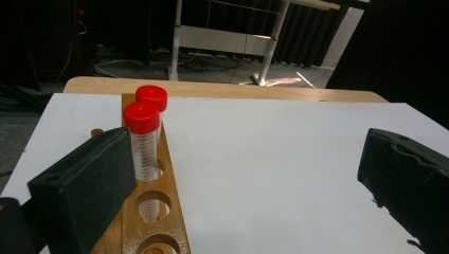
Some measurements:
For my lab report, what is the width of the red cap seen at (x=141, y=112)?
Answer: 1.9 cm
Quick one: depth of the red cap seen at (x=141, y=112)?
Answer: 13.4 cm
